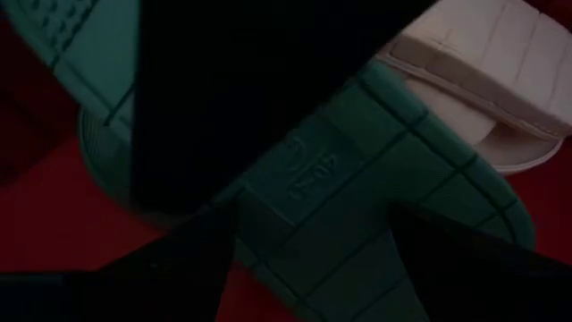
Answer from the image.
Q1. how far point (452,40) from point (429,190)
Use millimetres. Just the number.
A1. 126

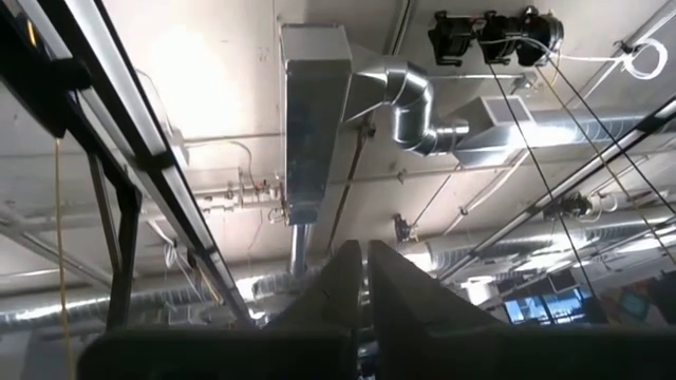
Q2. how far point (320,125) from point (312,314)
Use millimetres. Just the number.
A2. 2298

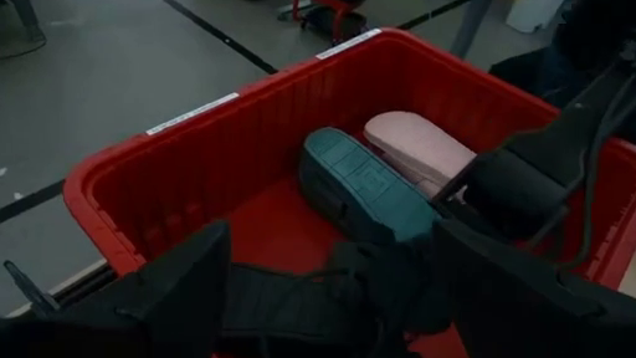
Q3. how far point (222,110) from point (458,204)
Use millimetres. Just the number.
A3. 288

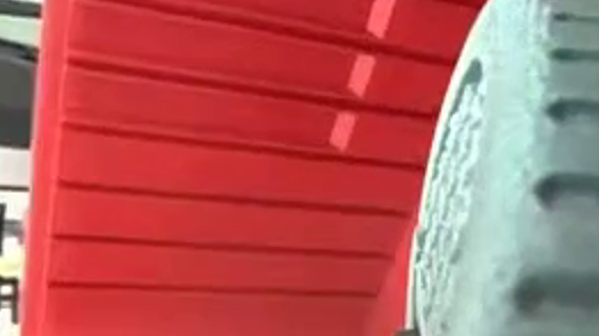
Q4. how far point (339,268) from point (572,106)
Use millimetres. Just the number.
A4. 381

